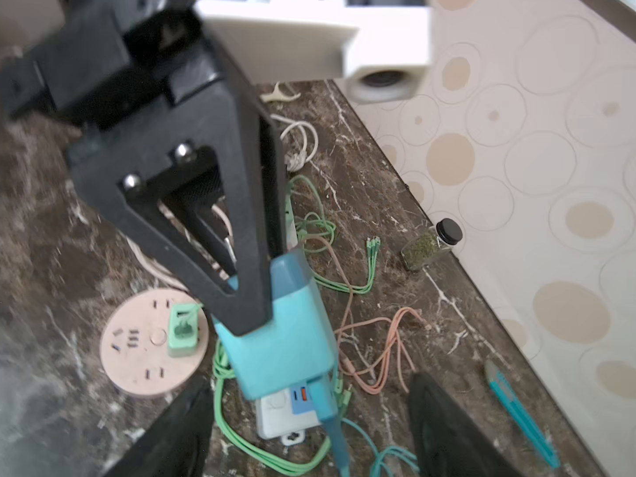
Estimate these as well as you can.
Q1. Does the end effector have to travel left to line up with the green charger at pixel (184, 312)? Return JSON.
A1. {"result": true}

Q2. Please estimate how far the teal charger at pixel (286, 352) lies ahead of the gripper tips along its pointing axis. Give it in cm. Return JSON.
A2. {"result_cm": 1.9}

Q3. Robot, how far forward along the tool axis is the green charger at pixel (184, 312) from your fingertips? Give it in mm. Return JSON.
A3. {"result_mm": 163}

